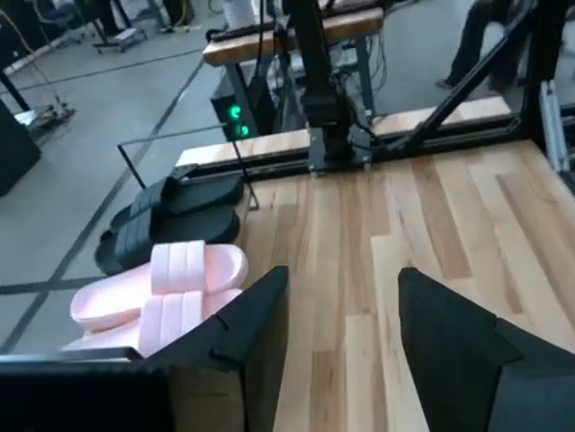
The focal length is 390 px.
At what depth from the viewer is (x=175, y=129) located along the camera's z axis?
11.087 feet

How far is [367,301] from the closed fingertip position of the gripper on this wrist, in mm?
450

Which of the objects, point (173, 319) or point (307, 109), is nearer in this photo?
point (173, 319)

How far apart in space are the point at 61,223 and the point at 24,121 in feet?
6.254

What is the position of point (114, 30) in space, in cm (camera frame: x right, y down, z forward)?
(-243.0, -261.0, 563.2)

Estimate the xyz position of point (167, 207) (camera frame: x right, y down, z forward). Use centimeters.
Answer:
(-20.3, -1.5, 67.6)

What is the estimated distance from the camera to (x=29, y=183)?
3246mm

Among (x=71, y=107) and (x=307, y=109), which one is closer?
(x=307, y=109)

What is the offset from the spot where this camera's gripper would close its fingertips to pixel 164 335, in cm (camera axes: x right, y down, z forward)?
(-15.7, 11.6, 34.4)

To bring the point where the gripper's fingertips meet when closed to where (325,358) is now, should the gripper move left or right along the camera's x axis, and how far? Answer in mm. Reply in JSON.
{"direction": "right", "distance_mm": 31}

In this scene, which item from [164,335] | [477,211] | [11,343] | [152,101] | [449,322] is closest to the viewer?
[449,322]

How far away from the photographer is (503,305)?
476 millimetres

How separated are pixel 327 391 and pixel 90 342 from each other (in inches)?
11.93

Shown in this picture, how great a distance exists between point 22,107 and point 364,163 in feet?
15.237

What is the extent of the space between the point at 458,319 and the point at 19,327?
241.1 centimetres

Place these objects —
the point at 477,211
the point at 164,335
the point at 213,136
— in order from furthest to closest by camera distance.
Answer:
the point at 213,136, the point at 477,211, the point at 164,335

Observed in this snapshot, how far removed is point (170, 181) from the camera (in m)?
0.727

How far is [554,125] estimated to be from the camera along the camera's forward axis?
632 millimetres

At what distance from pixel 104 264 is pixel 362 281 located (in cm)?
40.3

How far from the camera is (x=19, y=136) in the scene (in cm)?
335.7

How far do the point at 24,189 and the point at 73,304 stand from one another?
124.48 inches

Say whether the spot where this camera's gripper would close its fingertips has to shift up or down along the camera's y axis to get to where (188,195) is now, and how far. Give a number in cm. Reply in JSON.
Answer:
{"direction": "up", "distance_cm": 5.8}

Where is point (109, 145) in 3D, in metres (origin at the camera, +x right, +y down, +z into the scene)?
(-1.525, -0.603, 3.445)

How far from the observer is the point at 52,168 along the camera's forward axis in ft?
10.991

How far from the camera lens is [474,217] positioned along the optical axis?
0.603 metres

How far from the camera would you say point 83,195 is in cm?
288.0

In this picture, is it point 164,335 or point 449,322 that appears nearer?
point 449,322
